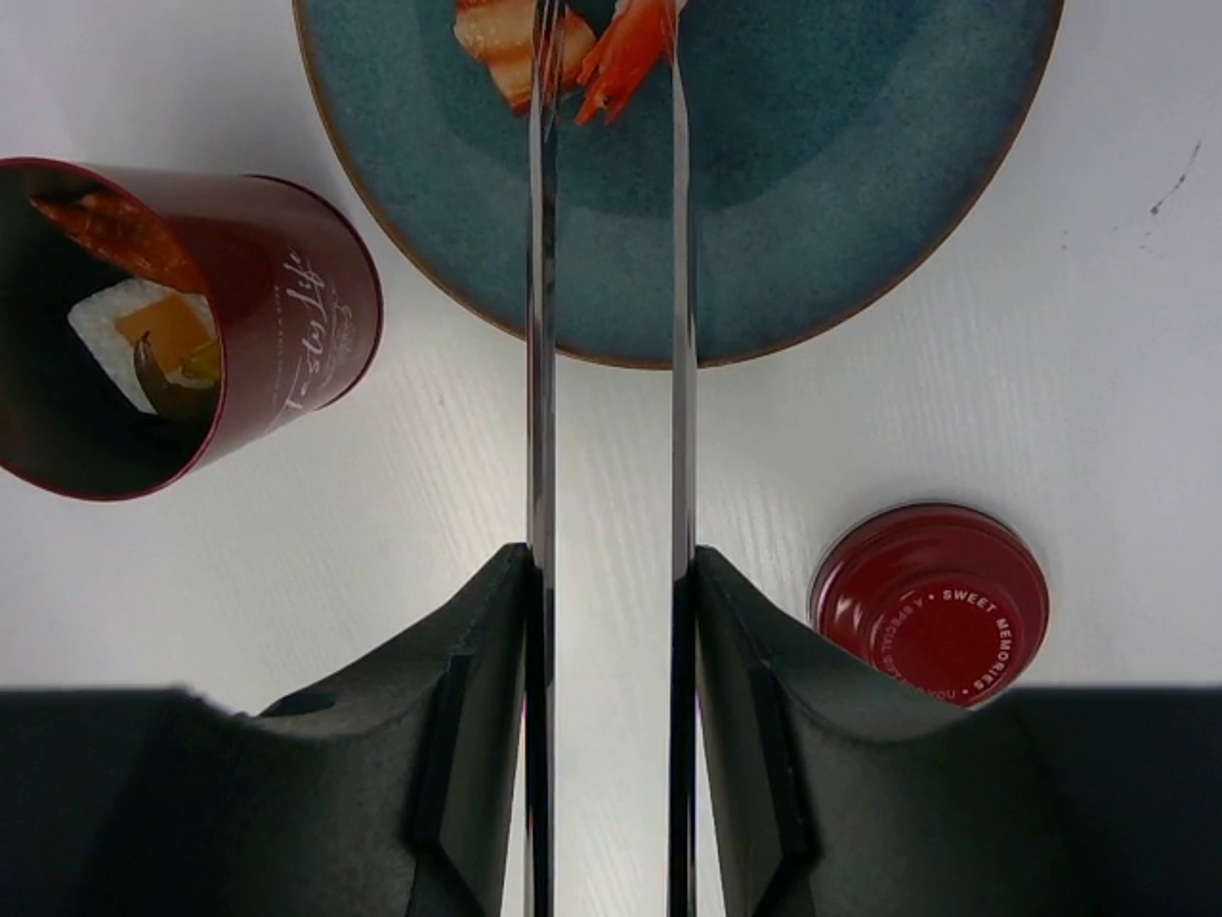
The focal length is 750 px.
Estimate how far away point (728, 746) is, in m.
0.100
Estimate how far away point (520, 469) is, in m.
0.285
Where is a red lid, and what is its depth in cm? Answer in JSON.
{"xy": [930, 591], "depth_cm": 25.6}
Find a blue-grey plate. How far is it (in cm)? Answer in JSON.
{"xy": [854, 123], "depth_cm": 22.5}
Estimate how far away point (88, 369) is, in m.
0.223
